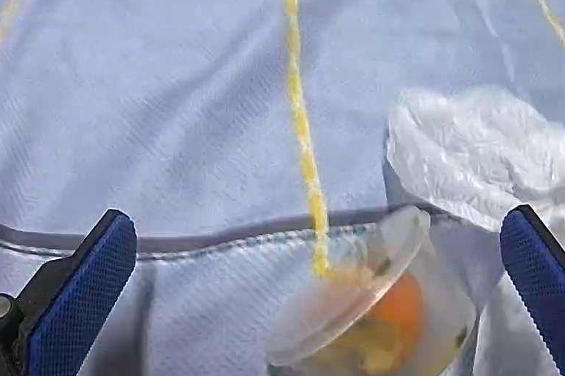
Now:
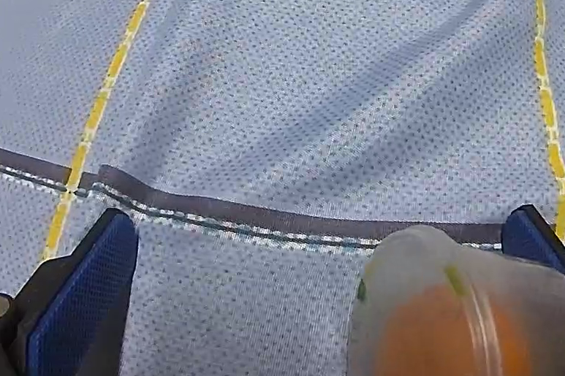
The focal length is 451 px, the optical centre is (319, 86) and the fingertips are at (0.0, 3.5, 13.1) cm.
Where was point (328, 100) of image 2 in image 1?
[116, 145]
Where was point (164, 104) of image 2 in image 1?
[2, 163]
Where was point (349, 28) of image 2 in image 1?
[133, 82]
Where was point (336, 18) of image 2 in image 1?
[125, 75]
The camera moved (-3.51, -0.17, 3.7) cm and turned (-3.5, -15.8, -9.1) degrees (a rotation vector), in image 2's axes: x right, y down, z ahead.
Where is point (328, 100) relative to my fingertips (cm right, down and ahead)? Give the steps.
In image 1: (116, 145)
Lens distortion: too large to triangulate
Estimated depth ≈ 13.7 cm
Right of the camera = (x - centre x) * depth / focal length = (328 - 319) * 13.7 / 451 = 0.3 cm
Down from the camera = (y - centre y) * depth / focal length = (100 - 86) * 13.7 / 451 = 0.4 cm
From the fingertips = (right, down, depth) - fingertips = (0.3, 0.4, 13.7) - (0.0, 3.5, 13.1) = (0.3, -3.1, 0.6) cm
Would the fingertips close on that exact spot? no
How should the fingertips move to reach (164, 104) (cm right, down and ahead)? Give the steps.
In image 1: (2, 163)
Lens distortion: too large to triangulate
Estimated depth ≈ 13.7 cm
Right of the camera ≈ -4.9 cm
Down from the camera ≈ 0.6 cm
From the fingertips = (right, down, depth) - fingertips = (-4.9, 0.6, 13.7) - (0.0, 3.5, 13.1) = (-4.9, -2.9, 0.6) cm
Would the fingertips close on that exact spot? no
